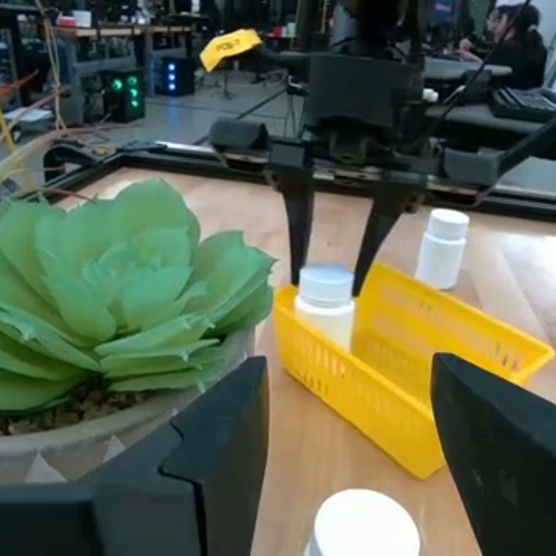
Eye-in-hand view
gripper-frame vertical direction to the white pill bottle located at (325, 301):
down
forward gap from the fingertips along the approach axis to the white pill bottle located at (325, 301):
0.19 meters
